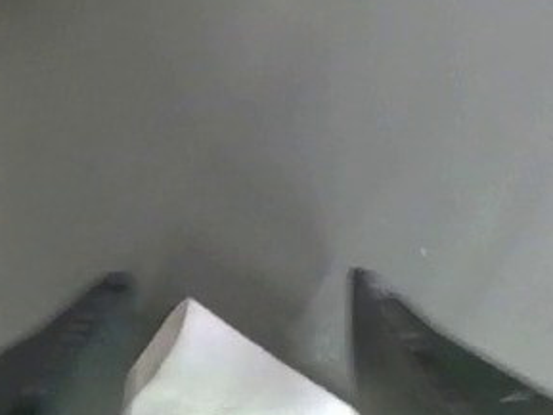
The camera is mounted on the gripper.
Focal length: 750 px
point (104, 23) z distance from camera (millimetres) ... 146
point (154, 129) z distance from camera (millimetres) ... 151
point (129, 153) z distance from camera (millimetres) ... 150
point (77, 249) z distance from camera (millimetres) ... 149
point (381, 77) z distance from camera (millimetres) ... 163
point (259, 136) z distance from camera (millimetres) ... 157
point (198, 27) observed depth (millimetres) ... 151
